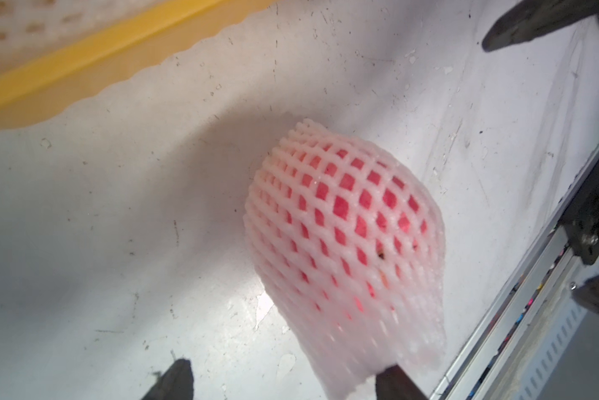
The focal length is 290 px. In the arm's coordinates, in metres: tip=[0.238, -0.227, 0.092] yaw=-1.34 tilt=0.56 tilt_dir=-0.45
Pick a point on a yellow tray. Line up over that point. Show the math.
Yellow tray: pixel (145, 32)
Spot straight below the gripper: (240, 301)
Error right in the picture ≈ -0.041 m
Error up in the picture ≈ 0.101 m
Picture right, in the arm's axes = (cos(yaw), sin(yaw)) = (cos(-1.34), sin(-1.34)) = (0.229, -0.973)
Picture up, in the arm's axes = (-sin(yaw), cos(yaw)) = (0.973, 0.229)
Move = error right × picture right + error up × picture up = -0.041 × (0.229, -0.973) + 0.101 × (0.973, 0.229) = (0.089, 0.063) m
Target = tip + move = (0.238, -0.227) + (0.089, 0.063) = (0.327, -0.164) m
Length of the move = √(0.089² + 0.063²) = 0.109 m
Lined up before the move (within 0.02 m)? 0.109 ≥ 0.02, so no
